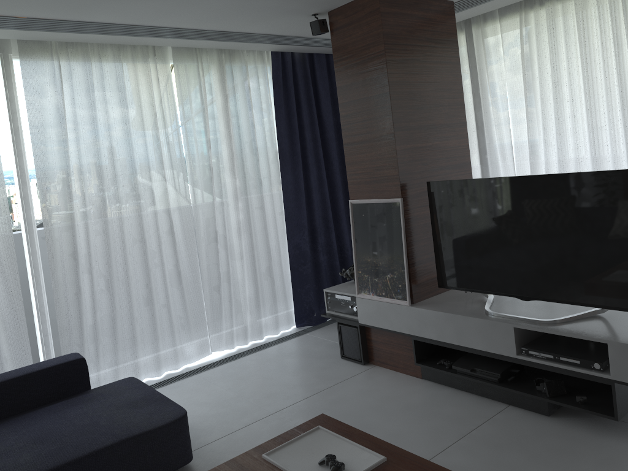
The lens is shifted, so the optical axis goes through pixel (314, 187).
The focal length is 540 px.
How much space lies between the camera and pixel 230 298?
459 centimetres

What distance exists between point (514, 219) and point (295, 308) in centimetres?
255

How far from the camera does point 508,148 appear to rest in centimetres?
455

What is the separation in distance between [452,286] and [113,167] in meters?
2.56

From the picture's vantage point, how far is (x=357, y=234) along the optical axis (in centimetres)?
386

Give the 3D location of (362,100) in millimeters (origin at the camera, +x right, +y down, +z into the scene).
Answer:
(332, -587, 3685)

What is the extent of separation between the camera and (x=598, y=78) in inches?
156

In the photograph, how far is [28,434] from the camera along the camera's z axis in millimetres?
2677

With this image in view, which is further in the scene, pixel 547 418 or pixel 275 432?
pixel 275 432

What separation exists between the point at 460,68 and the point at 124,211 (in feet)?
8.95

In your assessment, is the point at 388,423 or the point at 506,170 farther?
the point at 506,170

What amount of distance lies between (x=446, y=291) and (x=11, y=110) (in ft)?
10.7

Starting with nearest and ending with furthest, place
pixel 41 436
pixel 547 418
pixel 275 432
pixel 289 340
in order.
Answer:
pixel 41 436 → pixel 547 418 → pixel 275 432 → pixel 289 340

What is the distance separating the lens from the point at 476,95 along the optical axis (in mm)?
4716

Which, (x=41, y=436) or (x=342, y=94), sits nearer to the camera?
(x=41, y=436)

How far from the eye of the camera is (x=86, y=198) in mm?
3918

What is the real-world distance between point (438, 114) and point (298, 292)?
219 cm

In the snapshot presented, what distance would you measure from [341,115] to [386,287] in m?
1.24

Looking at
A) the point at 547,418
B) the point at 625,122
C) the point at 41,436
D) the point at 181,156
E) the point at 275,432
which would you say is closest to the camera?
the point at 41,436

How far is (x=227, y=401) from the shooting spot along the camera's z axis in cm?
359

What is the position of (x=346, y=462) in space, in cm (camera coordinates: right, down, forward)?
(13, 105, 207)

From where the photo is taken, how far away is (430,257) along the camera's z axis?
368cm

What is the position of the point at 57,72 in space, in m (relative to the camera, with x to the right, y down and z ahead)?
(-1.80, -0.81, 3.79)
